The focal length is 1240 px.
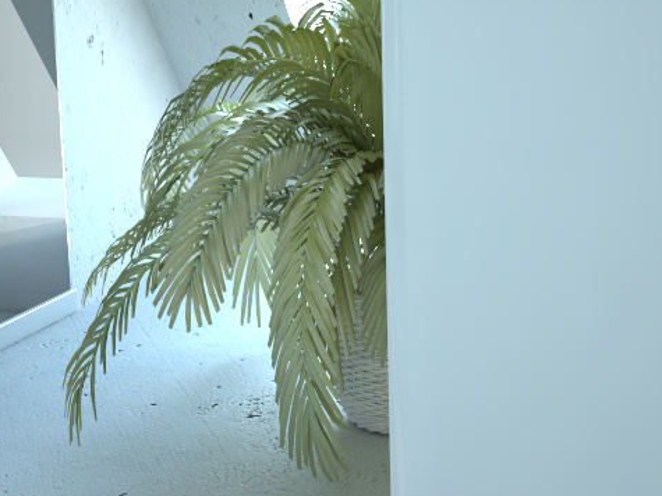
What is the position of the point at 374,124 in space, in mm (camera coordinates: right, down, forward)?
(77, -220, 2193)

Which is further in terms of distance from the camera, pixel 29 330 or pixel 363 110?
pixel 29 330

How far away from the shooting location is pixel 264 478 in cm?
215

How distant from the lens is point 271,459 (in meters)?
2.23

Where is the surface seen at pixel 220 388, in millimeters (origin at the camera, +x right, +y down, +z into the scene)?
(-226, 287, 2597)

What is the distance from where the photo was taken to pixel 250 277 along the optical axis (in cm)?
282

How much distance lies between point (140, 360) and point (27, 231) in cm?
45

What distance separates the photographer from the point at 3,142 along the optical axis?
9.35ft

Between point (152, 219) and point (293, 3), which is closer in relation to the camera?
point (152, 219)

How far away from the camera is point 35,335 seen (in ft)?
9.86

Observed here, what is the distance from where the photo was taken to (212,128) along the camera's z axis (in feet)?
7.11

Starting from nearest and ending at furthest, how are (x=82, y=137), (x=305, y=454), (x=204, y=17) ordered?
1. (x=305, y=454)
2. (x=82, y=137)
3. (x=204, y=17)

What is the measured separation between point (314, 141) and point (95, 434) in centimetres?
71

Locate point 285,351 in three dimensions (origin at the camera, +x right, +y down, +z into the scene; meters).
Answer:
(-0.07, 0.16, 1.91)

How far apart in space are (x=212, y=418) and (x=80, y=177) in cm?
98

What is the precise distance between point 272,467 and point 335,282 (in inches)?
16.6

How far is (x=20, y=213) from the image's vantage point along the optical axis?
2.93m

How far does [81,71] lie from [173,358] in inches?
32.4

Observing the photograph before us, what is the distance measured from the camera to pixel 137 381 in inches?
105

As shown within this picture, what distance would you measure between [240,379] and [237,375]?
3 cm

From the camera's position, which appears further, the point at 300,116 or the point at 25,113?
the point at 25,113

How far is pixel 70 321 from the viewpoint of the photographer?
3109 mm

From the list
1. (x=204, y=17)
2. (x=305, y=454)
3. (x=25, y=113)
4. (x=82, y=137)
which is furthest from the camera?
(x=204, y=17)
